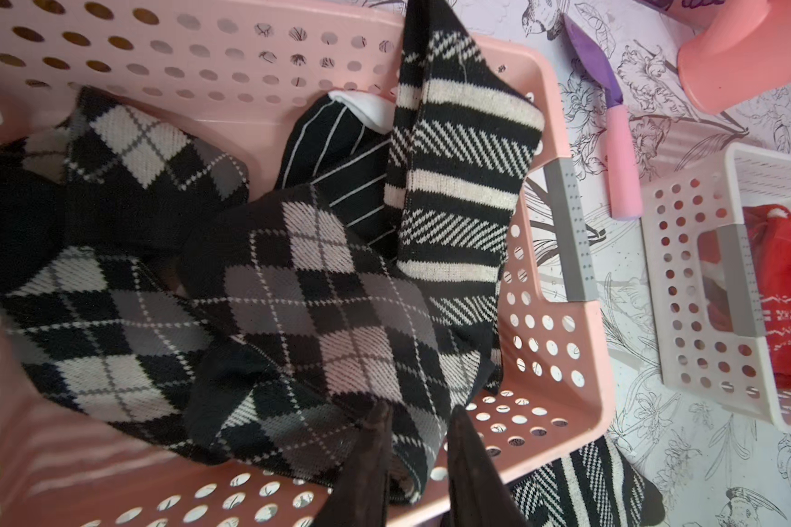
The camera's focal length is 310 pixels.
- Which direction should the black-and-grey argyle sock seen at [331, 302] be nudged, left or right, to bring it sideways toward the striped sock seen at [453, 169] in the picture?
a) right
b) left
- a
- Shove the pinstriped sock seen at [331, 154] toward the striped sock seen at [453, 169]: does it go right or left in this picture?
a) left
b) right
- b
